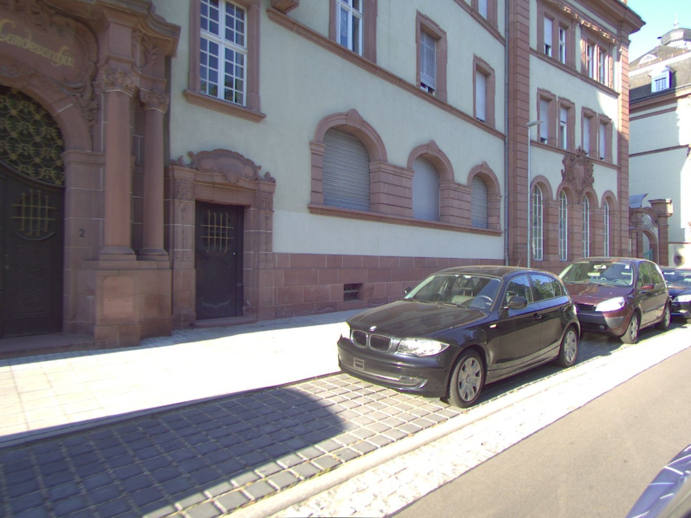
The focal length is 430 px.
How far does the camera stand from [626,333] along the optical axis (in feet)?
26.8

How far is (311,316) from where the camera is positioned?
9.81m

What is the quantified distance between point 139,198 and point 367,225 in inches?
244

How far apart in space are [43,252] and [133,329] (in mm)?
1968

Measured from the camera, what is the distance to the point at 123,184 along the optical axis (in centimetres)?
654

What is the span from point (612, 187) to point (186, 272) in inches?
961

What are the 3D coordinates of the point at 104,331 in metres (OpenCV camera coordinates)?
(-3.56, 1.04, 6.26)

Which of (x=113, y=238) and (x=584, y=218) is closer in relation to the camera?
(x=113, y=238)

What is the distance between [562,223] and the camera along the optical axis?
21.7m

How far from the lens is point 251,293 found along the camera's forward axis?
9.24 metres

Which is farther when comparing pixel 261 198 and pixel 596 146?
pixel 596 146

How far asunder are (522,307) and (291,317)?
552 cm

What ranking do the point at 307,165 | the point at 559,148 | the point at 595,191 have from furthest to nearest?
the point at 595,191 > the point at 559,148 > the point at 307,165

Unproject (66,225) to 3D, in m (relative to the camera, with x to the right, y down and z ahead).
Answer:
(-4.58, -0.54, 6.90)

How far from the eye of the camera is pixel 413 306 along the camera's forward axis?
5208 mm

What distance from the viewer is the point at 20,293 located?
649cm

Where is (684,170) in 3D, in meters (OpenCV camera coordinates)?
(27.70, -6.95, 35.74)

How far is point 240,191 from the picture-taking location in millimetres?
9001

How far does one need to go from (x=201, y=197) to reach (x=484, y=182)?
43.4 ft

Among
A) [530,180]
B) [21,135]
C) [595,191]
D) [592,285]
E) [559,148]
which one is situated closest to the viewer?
[21,135]

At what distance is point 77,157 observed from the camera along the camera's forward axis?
670cm

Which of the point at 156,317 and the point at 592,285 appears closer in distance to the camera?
the point at 156,317

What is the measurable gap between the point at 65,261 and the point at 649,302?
421 inches
